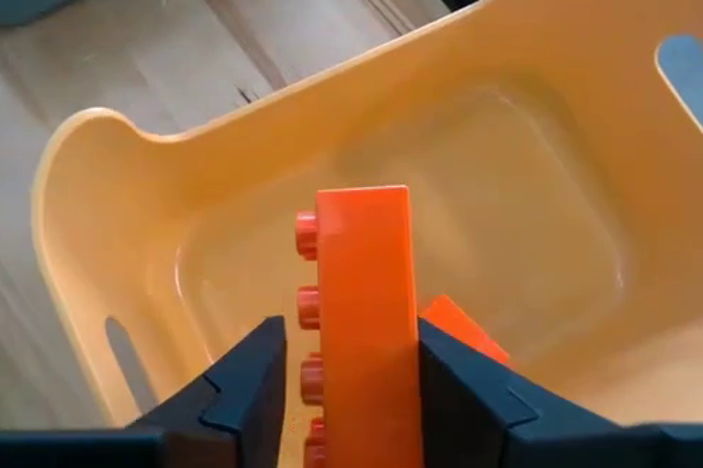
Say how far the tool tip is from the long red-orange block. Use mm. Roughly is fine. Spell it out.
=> twenty-two millimetres
